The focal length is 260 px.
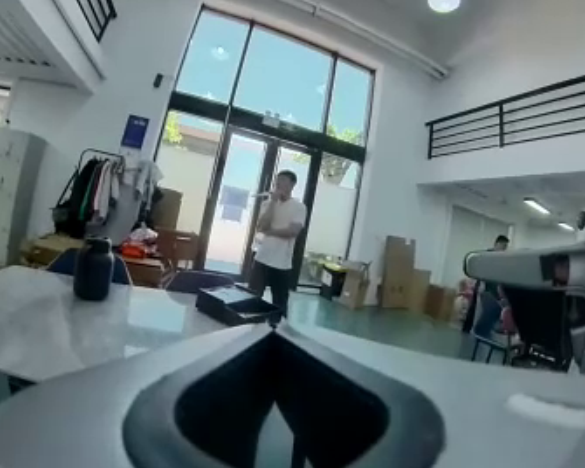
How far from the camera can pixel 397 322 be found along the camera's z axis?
3749mm

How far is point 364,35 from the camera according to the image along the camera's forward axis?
3728 millimetres

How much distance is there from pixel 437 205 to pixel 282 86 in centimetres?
374.5

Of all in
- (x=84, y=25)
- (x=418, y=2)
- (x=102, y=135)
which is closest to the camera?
(x=84, y=25)

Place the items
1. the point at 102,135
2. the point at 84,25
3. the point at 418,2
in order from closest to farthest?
the point at 84,25 < the point at 102,135 < the point at 418,2

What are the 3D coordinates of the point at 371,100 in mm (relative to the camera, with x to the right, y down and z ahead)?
(1505, -2434, 4433)

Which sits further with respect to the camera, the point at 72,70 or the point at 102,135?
the point at 102,135

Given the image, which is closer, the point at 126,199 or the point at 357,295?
the point at 126,199

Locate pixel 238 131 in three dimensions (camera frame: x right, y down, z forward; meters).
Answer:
(-0.805, -1.529, 3.698)

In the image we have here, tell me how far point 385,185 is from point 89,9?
16.817 ft

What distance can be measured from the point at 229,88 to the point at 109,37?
1958mm

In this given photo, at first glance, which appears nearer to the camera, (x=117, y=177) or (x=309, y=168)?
(x=117, y=177)

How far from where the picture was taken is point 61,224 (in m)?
2.378

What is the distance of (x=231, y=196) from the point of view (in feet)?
12.461

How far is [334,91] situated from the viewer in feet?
13.792

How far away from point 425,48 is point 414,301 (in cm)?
496.0

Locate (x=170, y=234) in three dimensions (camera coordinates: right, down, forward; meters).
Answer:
(-1.480, 0.038, 3.019)

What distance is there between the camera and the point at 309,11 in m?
3.327

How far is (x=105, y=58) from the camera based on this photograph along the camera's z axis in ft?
8.443

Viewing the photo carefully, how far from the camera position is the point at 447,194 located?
5.045 m

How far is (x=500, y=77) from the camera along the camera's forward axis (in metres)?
3.234

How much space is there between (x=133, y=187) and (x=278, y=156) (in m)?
2.178

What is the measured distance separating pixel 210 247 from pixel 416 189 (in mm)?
3789
